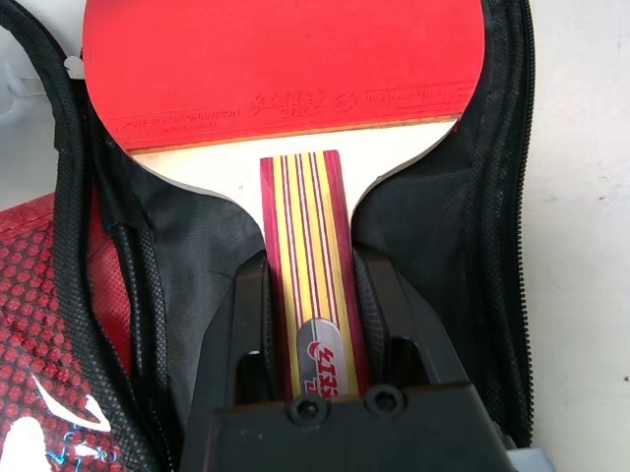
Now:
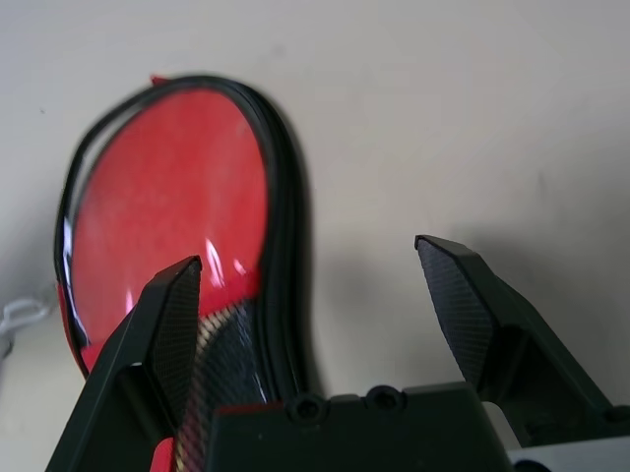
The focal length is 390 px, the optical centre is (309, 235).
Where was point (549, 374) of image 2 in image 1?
on the gripper
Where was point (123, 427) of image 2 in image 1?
on the gripper
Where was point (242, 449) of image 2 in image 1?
on the gripper
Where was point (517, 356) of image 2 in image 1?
on the gripper
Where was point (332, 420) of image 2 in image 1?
on the gripper
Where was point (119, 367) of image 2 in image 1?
on the gripper
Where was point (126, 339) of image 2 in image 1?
on the gripper
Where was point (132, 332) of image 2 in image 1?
on the gripper
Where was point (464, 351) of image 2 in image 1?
on the gripper
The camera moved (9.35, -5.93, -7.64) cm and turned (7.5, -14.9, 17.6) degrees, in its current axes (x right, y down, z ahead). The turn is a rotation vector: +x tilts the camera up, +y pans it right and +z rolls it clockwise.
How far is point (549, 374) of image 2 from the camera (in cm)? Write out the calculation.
Match in image 1: it moves with the camera, so can't triangulate
Estimated depth ≈ 7.5 cm
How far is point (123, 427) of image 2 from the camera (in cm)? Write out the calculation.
Match in image 1: it moves with the camera, so can't triangulate
Estimated depth ≈ 7.6 cm
